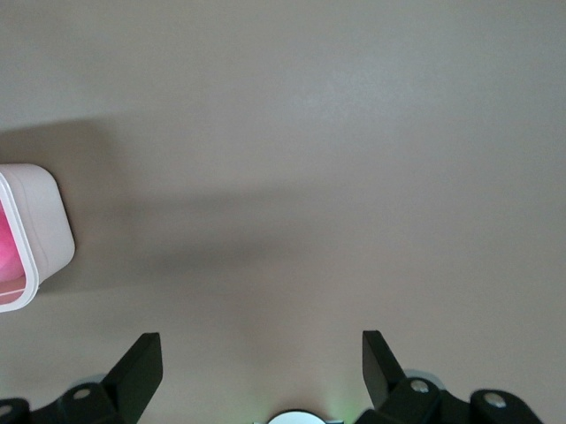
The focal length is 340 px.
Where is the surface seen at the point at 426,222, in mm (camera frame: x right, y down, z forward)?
(247, 15, 595)

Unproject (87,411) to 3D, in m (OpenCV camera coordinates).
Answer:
(-0.056, 0.056, 0.096)

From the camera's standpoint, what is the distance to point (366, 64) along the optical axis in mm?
542

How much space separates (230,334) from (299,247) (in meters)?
0.225

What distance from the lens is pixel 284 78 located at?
55.4cm

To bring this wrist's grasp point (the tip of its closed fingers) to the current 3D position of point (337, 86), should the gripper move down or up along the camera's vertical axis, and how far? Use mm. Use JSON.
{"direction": "up", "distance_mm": 266}

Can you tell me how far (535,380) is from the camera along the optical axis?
0.651 metres

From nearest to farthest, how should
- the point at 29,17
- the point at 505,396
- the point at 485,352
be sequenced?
1. the point at 505,396
2. the point at 29,17
3. the point at 485,352

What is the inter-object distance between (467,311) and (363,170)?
32.8 centimetres

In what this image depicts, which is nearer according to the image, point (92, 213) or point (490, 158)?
point (490, 158)

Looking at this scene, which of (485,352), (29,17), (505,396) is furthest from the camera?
(485,352)

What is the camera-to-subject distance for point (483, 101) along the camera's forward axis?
1.786 feet

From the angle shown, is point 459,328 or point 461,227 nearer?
point 461,227

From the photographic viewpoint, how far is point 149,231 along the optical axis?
2.062 ft

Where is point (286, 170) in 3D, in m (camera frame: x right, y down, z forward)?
(0.002, -0.074, 0.588)

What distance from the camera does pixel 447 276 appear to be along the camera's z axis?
615mm

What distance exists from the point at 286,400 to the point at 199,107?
59.3cm

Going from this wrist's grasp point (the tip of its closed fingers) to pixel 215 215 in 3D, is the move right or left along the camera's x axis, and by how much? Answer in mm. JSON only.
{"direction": "left", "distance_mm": 114}

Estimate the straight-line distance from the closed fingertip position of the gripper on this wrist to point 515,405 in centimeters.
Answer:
10.3

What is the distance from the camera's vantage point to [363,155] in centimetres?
57.5

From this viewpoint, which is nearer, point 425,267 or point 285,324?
point 425,267

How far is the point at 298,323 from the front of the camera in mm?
653

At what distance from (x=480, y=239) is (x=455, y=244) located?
44 mm

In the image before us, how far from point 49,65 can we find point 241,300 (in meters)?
0.527

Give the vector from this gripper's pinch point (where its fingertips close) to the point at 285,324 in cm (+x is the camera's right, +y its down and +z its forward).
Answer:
(1.1, 15.4, 49.2)

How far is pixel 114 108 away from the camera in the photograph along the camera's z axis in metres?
0.581

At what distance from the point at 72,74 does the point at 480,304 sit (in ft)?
2.701
